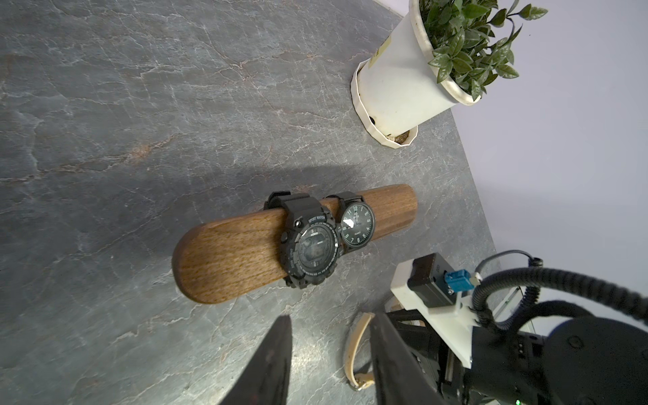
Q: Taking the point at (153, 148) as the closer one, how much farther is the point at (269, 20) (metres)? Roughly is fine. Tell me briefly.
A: About 0.12 meters.
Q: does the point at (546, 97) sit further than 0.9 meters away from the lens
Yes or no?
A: no
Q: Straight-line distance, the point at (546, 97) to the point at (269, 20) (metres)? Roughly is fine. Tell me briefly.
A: I get 0.62 meters.
